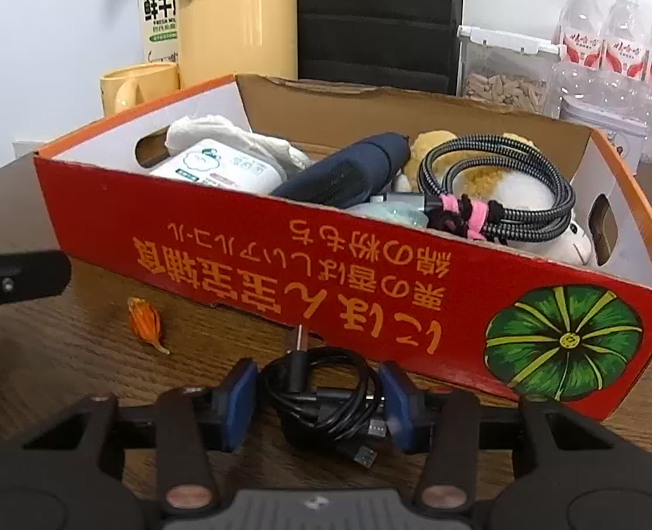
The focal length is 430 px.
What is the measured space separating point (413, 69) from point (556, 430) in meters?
0.482

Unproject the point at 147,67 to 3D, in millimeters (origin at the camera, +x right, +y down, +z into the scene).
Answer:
(-225, -251, 477)

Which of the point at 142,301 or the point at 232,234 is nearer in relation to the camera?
the point at 232,234

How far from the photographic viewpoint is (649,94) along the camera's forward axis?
1.345 feet

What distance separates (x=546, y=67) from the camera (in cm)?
39.0

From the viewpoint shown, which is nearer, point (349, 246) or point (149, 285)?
point (349, 246)

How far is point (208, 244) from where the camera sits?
0.599 feet

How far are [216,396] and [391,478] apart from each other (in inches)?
2.94

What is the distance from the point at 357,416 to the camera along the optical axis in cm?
13.0

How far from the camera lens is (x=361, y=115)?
357mm

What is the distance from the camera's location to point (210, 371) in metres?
0.178

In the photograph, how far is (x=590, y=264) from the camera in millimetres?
216

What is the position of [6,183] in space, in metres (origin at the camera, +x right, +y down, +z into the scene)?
(-0.342, -0.088, 0.367)

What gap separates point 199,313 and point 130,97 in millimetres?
299

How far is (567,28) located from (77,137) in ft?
1.791

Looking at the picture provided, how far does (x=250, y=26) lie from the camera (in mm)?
398

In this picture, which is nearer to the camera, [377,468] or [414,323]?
[377,468]

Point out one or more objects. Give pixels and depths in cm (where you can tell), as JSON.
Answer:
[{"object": "red box", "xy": [295, 266], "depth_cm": 16.9}, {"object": "coiled black cable", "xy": [324, 394]}, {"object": "white packet", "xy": [218, 167], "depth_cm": 22.9}, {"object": "orange petal", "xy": [146, 319], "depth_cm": 18.8}, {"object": "dark blue case", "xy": [359, 173], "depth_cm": 18.4}, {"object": "braided cable coil", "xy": [493, 190]}]
